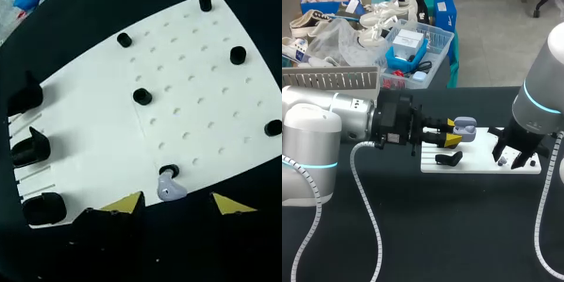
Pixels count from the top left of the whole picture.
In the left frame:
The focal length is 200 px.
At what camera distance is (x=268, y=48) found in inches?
4.99

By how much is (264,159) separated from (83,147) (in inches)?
5.99

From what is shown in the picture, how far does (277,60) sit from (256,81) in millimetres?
31

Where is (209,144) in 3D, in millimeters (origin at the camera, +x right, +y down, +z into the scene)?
(49, 3, 137)

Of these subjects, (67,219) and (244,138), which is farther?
(67,219)

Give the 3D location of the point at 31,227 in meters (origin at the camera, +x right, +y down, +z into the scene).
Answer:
(-0.150, 0.117, 0.219)

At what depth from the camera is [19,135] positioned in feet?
0.737

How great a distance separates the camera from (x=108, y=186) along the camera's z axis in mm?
168

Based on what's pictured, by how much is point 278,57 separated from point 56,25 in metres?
0.278

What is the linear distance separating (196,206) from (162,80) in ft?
0.338

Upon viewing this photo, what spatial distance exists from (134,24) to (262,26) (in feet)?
0.399

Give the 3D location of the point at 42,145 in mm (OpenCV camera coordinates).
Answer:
(-96, 7, 175)

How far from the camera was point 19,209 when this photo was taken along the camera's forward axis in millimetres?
231

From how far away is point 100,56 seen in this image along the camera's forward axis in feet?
0.593

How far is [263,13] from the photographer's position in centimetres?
12.8

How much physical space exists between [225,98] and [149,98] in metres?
0.058

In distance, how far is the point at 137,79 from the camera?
0.533 feet

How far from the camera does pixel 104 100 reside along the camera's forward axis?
17.4 centimetres

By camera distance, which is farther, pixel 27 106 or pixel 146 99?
pixel 27 106

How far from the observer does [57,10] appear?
9.36 inches

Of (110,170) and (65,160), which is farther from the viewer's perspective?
(65,160)
